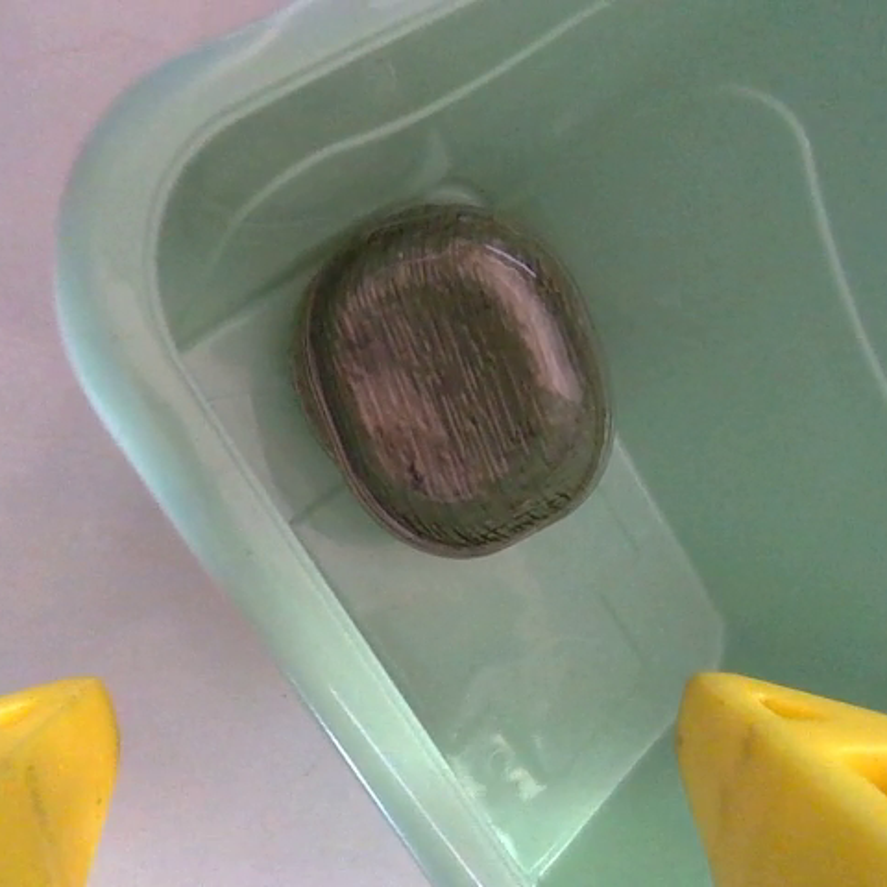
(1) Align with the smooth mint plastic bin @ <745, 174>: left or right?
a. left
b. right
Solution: b.
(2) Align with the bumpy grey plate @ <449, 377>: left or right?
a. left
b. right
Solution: b.
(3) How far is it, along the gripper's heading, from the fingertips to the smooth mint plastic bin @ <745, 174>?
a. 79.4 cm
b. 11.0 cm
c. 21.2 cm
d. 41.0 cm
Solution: c.
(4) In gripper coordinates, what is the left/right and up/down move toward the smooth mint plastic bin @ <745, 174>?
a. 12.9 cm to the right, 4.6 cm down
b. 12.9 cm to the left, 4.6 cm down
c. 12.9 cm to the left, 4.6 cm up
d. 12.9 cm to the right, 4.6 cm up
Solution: d.
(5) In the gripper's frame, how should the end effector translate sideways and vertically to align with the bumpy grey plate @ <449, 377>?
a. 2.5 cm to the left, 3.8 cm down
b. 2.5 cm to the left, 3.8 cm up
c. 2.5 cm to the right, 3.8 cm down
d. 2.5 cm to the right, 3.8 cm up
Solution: c.
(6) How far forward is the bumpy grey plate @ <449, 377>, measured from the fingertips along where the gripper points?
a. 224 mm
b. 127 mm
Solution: a.
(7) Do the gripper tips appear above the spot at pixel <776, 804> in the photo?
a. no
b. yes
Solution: b.
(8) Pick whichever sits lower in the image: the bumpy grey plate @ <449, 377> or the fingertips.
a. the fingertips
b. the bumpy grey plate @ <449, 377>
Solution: a.
